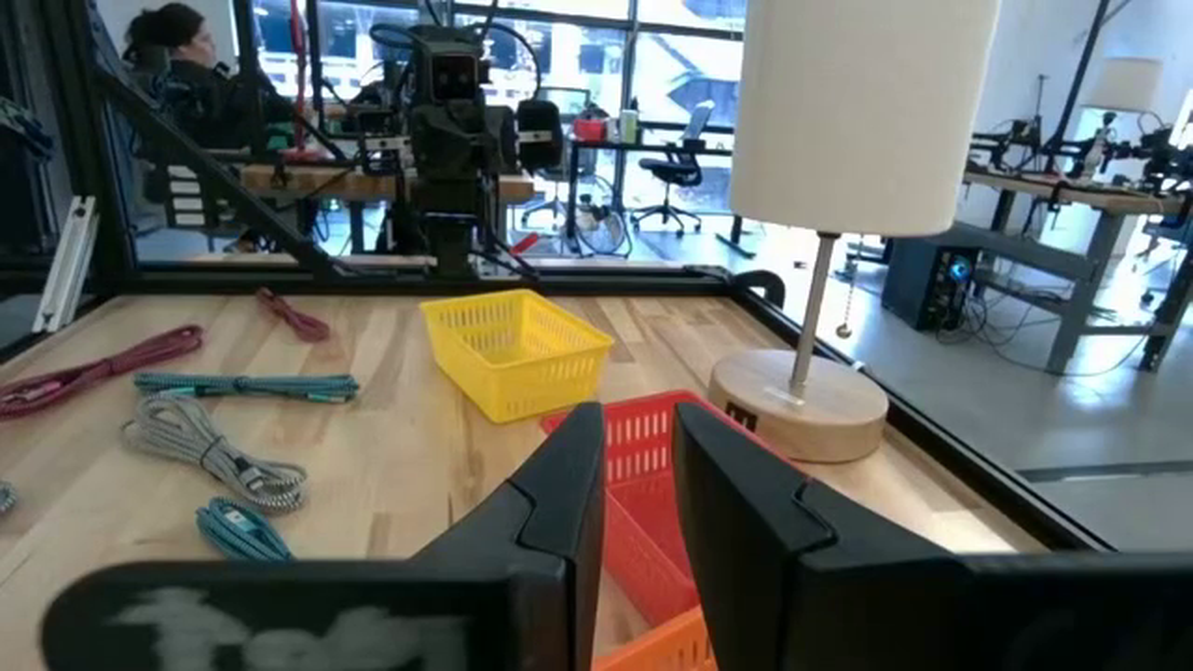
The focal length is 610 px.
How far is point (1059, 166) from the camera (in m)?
3.338
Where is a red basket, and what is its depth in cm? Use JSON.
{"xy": [647, 565], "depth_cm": 27.7}
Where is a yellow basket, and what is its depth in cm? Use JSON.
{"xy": [535, 360], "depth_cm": 46.7}
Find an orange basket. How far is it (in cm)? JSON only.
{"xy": [685, 645], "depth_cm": 21.6}
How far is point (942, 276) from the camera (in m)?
3.367
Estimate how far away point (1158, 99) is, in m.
2.837
